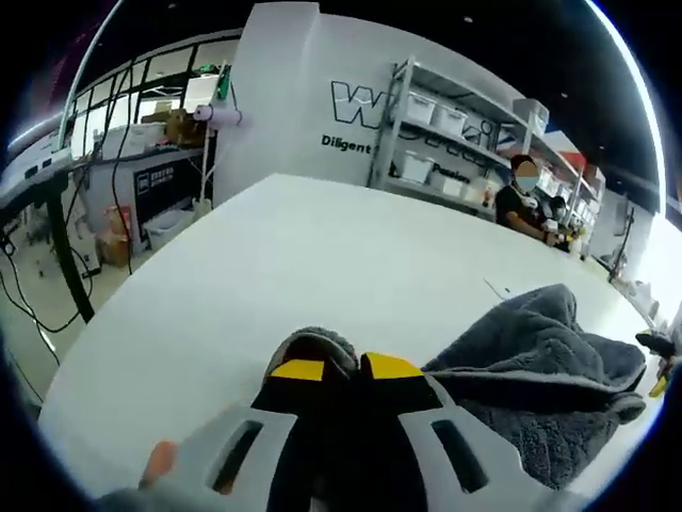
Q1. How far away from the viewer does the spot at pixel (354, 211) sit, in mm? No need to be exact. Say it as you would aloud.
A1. four hundred seventy-five millimetres

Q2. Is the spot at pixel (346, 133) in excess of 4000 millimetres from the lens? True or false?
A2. false

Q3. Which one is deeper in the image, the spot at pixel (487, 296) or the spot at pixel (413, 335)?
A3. the spot at pixel (487, 296)

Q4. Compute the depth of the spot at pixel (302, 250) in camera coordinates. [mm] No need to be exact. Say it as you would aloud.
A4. two hundred seventy-six millimetres

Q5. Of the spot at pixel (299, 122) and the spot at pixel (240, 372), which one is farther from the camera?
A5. the spot at pixel (299, 122)

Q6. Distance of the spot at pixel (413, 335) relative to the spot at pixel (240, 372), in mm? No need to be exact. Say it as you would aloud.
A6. one hundred forty millimetres

